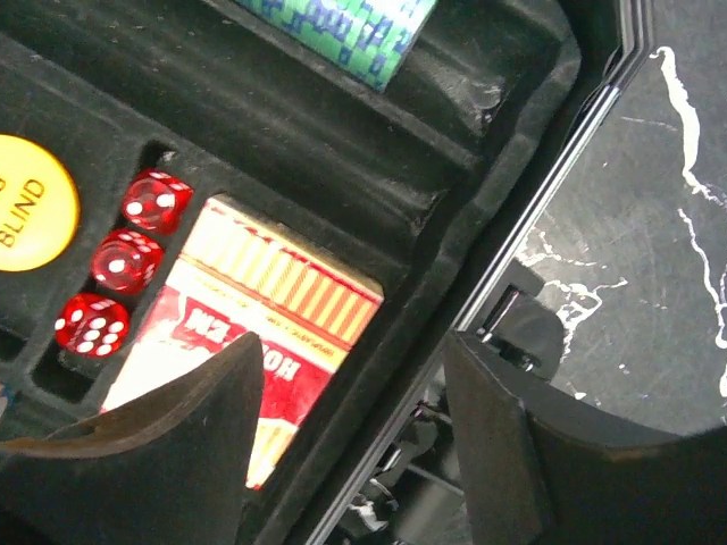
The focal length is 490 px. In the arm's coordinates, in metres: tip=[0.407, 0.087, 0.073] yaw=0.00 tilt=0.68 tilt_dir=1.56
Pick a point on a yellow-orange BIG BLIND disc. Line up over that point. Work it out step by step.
Yellow-orange BIG BLIND disc: at (3, 187)
Where the gripper would land: (353, 319)
Error right in the picture: about -0.124 m
Error up in the picture: about 0.046 m
Picture right, in the arm's axes = (cos(yaw), sin(yaw)) = (cos(0.00), sin(0.00)) = (1.000, 0.000)
Picture up, in the arm's axes = (-sin(yaw), cos(yaw)) = (0.000, 1.000)
Move = error right * picture right + error up * picture up = -0.124 * (1.000, 0.000) + 0.046 * (0.000, 1.000) = (-0.124, 0.046) m
New position = tip + move = (0.407, 0.087) + (-0.124, 0.046) = (0.283, 0.133) m
Distance to move = sqrt((-0.124)^2 + 0.046^2) = 0.132 m
Lined up before the move (within 0.02 m)? 0.132 >= 0.02, so no
